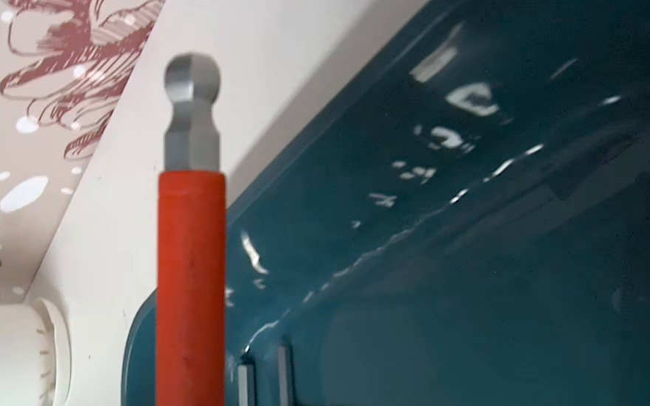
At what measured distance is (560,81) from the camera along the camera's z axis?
0.151 meters

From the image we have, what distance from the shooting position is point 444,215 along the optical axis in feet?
0.602

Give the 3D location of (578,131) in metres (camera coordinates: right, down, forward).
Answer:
(0.064, -0.017, 0.160)

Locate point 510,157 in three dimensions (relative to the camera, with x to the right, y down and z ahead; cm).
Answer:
(5.1, -1.2, 17.0)

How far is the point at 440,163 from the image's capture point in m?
0.173

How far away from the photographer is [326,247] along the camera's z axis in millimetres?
202

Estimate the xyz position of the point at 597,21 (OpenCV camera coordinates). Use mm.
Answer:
(54, -35, 127)

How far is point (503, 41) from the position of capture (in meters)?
0.130

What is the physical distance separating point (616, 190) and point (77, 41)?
326 millimetres

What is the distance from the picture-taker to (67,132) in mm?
390

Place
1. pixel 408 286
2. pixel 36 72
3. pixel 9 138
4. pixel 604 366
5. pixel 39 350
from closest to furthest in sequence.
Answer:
pixel 604 366, pixel 408 286, pixel 36 72, pixel 9 138, pixel 39 350

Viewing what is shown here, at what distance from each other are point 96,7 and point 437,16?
0.284m

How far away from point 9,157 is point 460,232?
1.238 feet

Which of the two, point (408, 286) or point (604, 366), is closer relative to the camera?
point (604, 366)

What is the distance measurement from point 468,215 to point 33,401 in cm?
42.8

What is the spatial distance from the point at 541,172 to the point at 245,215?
86mm

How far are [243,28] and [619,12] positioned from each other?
18.9cm

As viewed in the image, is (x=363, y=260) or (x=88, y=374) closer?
(x=363, y=260)

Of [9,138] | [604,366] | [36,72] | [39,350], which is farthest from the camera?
[39,350]

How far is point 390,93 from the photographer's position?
138mm

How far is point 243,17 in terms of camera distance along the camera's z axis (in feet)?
0.902

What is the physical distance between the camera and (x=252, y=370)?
24.0 cm
